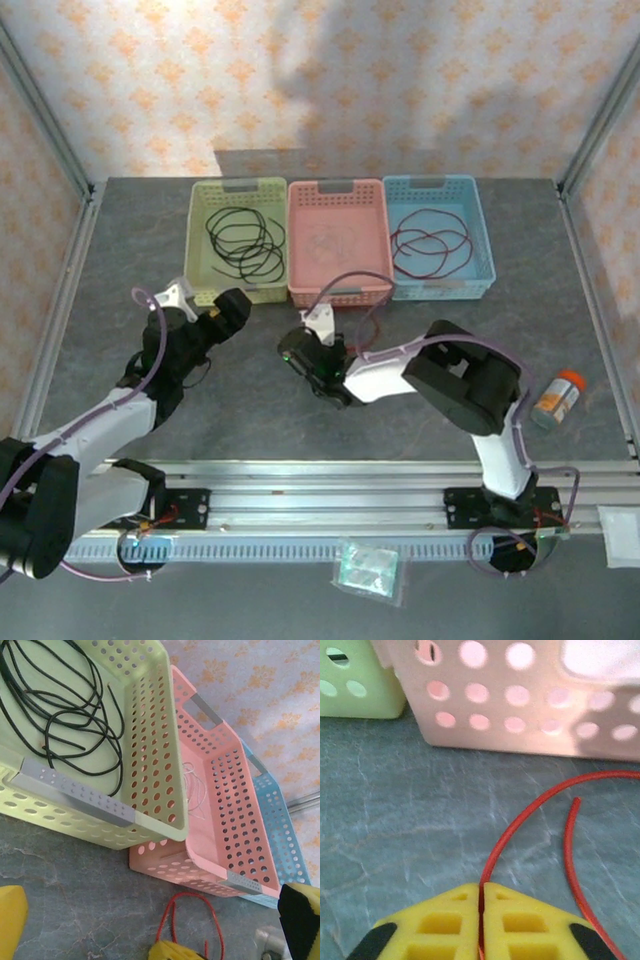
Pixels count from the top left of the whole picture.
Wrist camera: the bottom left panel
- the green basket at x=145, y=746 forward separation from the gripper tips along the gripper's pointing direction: 0.24 m.
